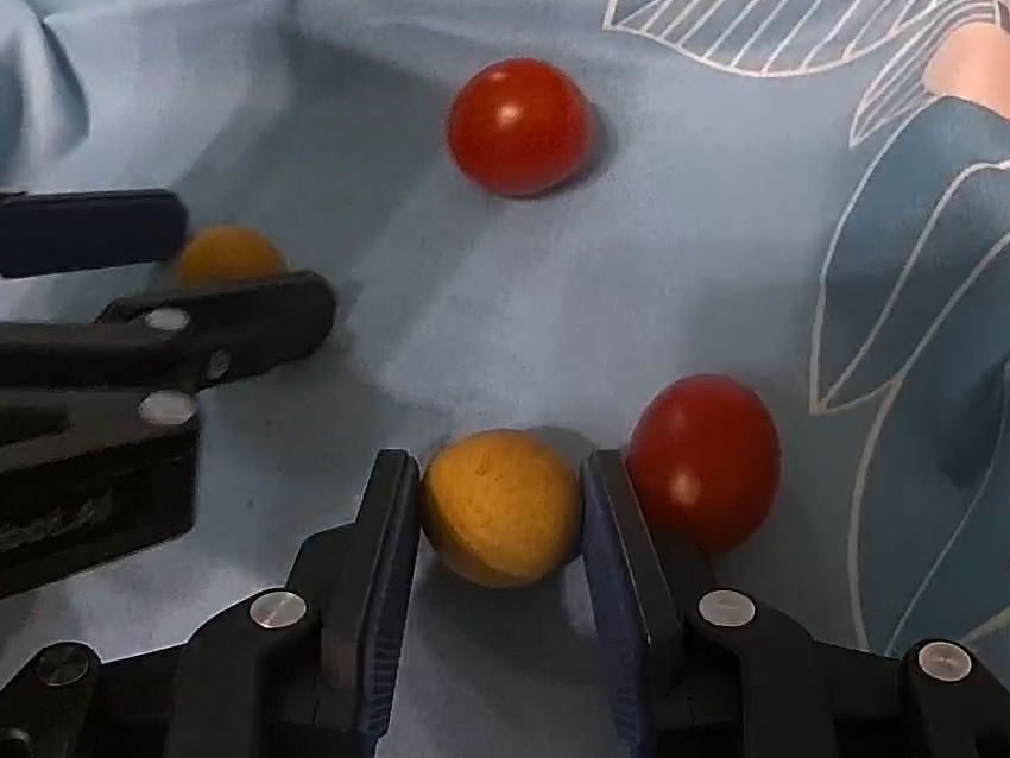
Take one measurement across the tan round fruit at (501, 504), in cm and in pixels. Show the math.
Actual span ≈ 2.5 cm
Opposite edges: (501, 430), (501, 587)
Span in pixels = 587 - 430 = 157 px
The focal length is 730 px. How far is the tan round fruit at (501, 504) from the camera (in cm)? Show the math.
Distance = focal length * actual span / span in pixels = 730 * 2.5 / 157 = 11.6 cm
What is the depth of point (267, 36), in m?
0.190
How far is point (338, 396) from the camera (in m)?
0.147
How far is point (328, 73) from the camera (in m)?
0.190
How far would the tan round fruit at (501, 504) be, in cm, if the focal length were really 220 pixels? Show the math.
Distance = focal length * actual span / span in pixels = 220 * 2.5 / 157 = 3.5 cm
